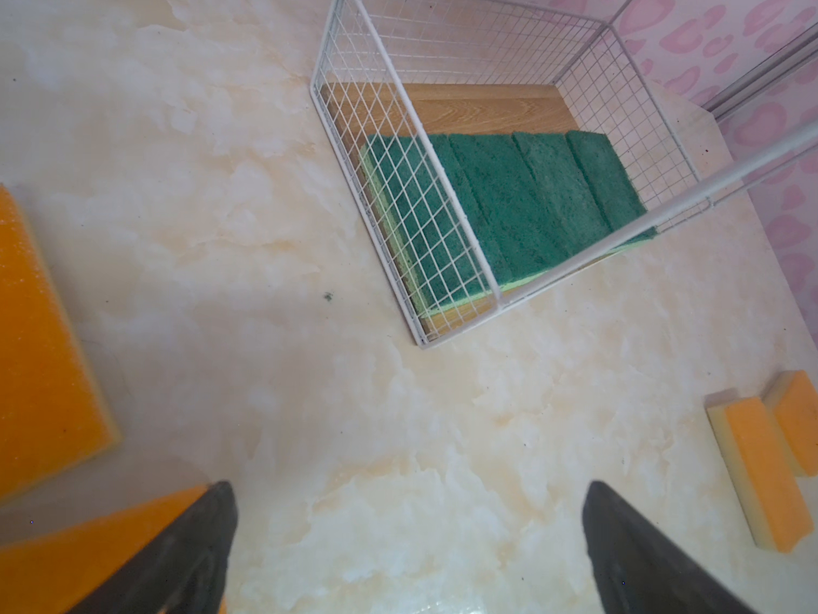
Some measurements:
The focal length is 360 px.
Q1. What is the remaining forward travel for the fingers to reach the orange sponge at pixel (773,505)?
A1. About 148 mm

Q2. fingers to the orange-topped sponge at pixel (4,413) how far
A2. About 158 mm

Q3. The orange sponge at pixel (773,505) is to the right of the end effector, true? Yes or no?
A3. Yes

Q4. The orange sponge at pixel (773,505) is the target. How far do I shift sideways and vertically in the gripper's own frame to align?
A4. Right 336 mm and down 219 mm

